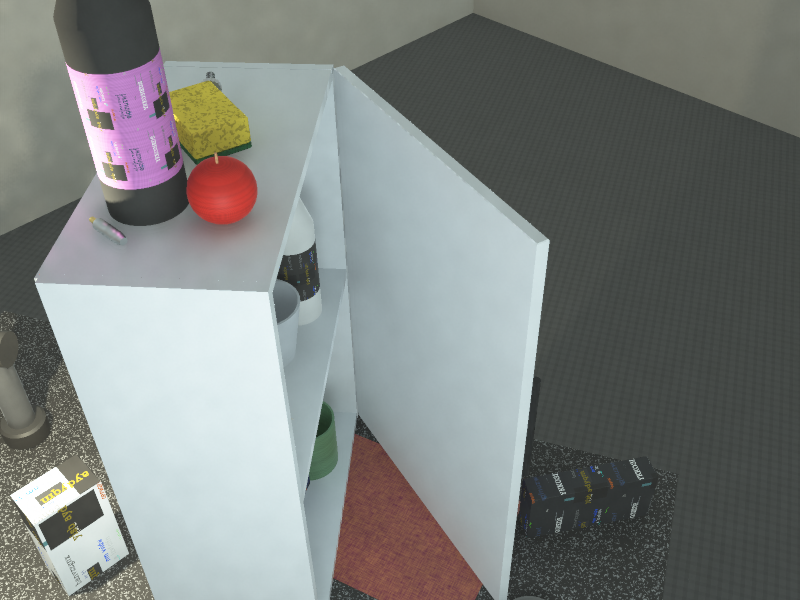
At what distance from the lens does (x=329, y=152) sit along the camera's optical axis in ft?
3.618

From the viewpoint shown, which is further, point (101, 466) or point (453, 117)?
point (453, 117)

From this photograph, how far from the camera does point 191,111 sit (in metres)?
0.893

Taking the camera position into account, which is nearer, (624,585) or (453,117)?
(624,585)

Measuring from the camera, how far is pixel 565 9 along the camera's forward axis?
4223mm

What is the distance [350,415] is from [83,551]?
1.445ft

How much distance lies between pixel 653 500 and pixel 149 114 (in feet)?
3.016

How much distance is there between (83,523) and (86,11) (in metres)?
0.716

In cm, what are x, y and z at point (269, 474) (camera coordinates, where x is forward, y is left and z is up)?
(90.4, 13.2, -17.6)

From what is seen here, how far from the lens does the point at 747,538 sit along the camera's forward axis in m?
2.275

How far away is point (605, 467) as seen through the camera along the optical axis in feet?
4.069

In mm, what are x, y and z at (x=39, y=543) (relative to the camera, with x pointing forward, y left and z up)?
(1152, 464, -313)

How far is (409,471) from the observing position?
1.309 metres

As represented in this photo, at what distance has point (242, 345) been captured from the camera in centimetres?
78.3

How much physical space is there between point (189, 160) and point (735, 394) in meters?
2.163

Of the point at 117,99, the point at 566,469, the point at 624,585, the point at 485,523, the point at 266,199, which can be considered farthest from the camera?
the point at 566,469

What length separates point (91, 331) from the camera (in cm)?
78.6
